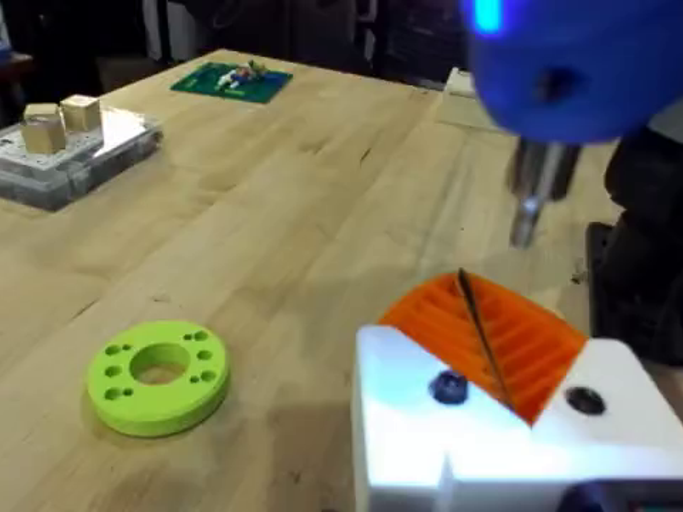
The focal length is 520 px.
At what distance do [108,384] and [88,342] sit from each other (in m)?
0.069

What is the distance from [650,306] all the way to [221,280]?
36.9cm

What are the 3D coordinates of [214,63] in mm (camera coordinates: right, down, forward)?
(-234, -354, 952)

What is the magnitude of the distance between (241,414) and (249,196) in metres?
0.291

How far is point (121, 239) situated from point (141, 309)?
10.6cm

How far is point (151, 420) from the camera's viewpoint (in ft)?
0.997

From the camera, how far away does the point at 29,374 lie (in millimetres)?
344

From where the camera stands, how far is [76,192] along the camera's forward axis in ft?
1.739

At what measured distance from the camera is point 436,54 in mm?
1917

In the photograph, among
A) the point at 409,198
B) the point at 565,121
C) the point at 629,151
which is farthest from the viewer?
the point at 409,198

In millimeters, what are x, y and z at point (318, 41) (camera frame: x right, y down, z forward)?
(-89, -811, 1971)

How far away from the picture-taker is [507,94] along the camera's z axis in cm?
8.3

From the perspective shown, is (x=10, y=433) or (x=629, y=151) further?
(x=629, y=151)

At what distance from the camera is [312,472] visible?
0.999 ft

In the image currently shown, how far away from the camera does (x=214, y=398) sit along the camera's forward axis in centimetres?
32.7

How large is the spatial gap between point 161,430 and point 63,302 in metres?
0.162

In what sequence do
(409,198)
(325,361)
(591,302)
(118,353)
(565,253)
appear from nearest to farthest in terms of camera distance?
1. (118,353)
2. (325,361)
3. (591,302)
4. (565,253)
5. (409,198)

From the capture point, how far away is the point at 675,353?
40.5 centimetres

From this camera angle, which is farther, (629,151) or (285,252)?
(285,252)

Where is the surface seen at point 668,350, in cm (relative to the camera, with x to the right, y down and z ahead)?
(25.5, 7.4, 40.8)

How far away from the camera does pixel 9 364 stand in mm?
349

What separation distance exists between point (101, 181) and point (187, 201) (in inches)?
3.96

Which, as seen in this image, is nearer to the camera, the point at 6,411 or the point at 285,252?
the point at 6,411
